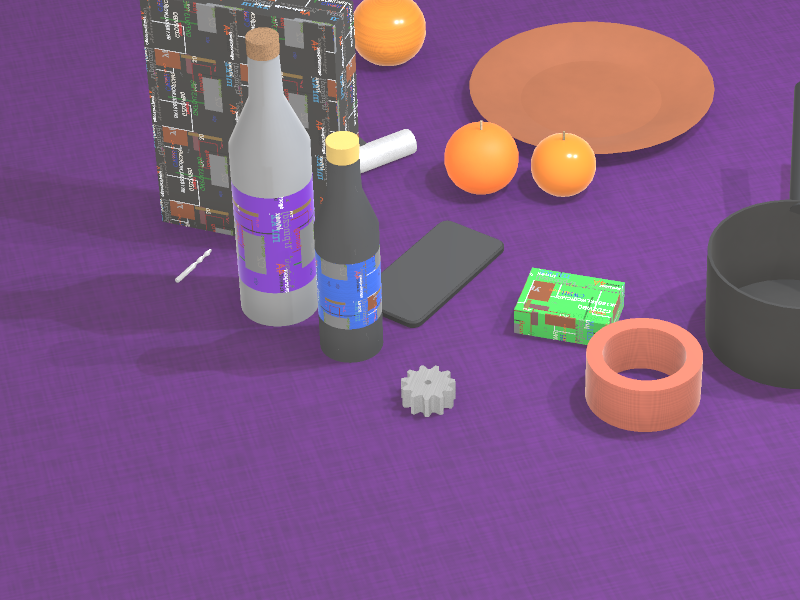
Operator: Roughly how far is the spot at (687,363) from the phone seen at (435,272) in the actual scene?
Robot: Just about 0.30 metres.
Operator: how far between the bottle seen at (347,259) and the box seen at (567,306)
Robot: Straight line: 0.23 metres.
Operator: Can you tell how far the box seen at (567,306) is from the camera?
Robot: Estimated at 2.31 metres.
Operator: How much more depth does the spot at (112,126) have than the bottle seen at (347,259)?
Robot: Around 0.40 metres deeper.
Operator: Estimate the camera's range to the phone seen at (435,272).
Robot: Roughly 2.39 metres.
Operator: If you measured straight from the spot at (110,432) to the spot at (696,401) with a ruler, what would you get?
Robot: Approximately 0.53 metres.
